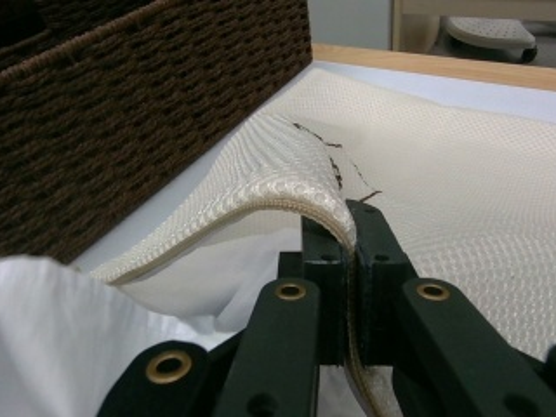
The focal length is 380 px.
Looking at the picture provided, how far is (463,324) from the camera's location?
0.060 metres

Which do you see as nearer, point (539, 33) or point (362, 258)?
point (362, 258)

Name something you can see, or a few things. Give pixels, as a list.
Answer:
- white garment (14,320)
- lifted cream cloth (285,165)

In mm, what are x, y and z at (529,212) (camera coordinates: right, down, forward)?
(157, 3, 224)

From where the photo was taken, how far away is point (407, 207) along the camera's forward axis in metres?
0.247

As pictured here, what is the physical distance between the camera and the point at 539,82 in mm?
350

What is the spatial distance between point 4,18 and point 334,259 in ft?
1.583

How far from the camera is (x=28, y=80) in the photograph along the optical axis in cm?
21.6

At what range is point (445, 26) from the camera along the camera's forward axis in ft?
5.206

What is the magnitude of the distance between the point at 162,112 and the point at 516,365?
282mm

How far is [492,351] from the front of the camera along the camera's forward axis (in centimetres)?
5.3

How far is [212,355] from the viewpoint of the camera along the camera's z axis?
0.064 meters

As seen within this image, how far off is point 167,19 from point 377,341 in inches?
10.44

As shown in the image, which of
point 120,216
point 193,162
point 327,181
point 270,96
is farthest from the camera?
point 270,96

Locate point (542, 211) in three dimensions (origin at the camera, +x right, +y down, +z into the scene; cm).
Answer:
(16.5, 0.2, 22.3)

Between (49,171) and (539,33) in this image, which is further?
(539,33)

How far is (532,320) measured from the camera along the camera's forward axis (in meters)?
0.170

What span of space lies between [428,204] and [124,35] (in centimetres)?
22.6
